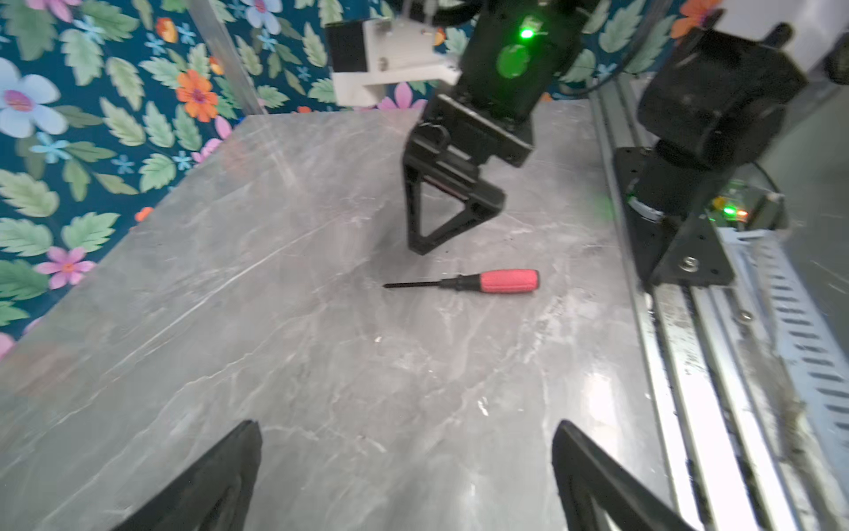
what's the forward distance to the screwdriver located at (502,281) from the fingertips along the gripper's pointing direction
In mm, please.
197 millimetres more.
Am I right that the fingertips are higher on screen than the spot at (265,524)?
Yes.
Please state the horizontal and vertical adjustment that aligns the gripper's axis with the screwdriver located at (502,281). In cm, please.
Shift 9.1 centimetres right and 5.9 centimetres down.
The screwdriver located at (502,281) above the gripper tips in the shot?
Yes.
